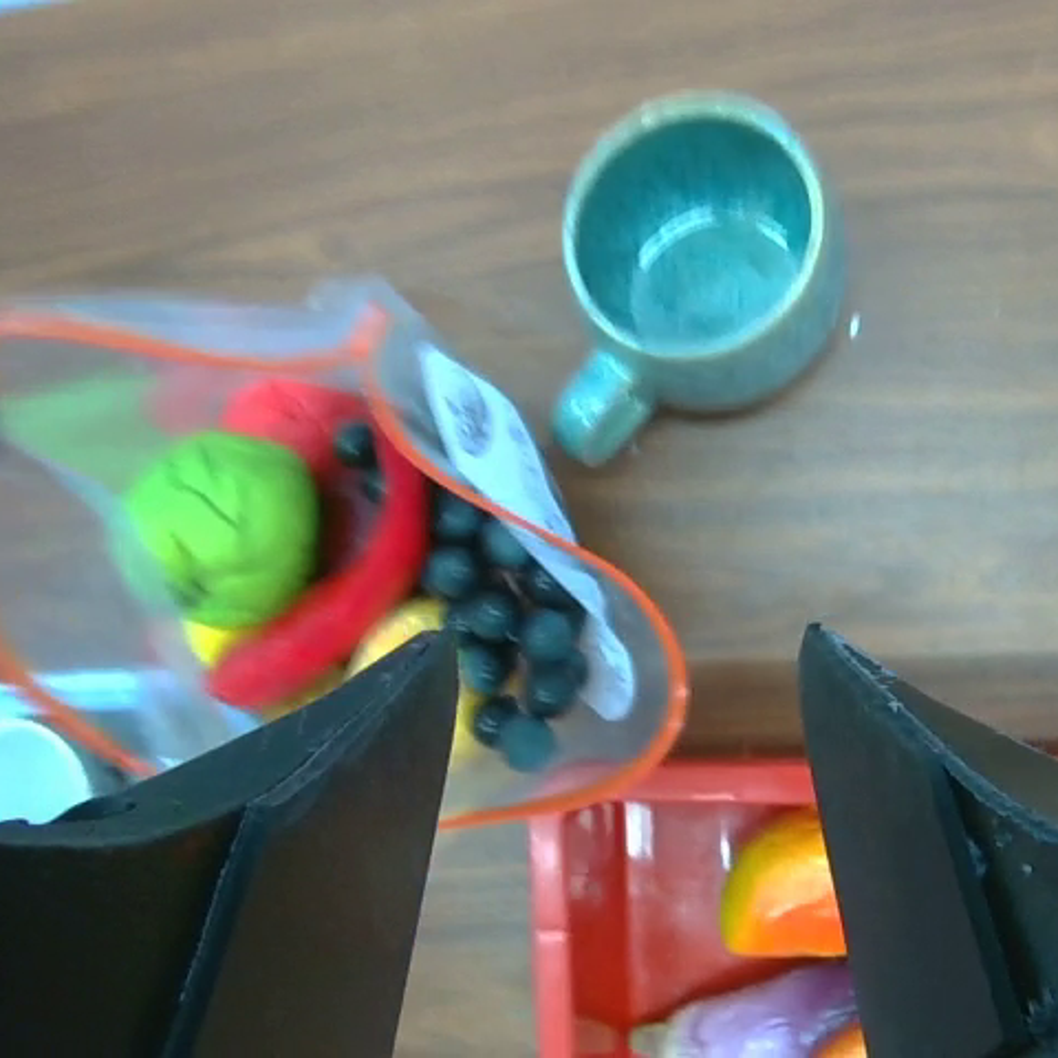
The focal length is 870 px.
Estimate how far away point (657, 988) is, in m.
0.38
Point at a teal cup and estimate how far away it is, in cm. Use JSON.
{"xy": [706, 252], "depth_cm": 37.4}
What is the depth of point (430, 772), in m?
0.13
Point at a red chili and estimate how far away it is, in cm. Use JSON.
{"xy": [318, 633], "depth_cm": 30.3}
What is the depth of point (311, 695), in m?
0.32
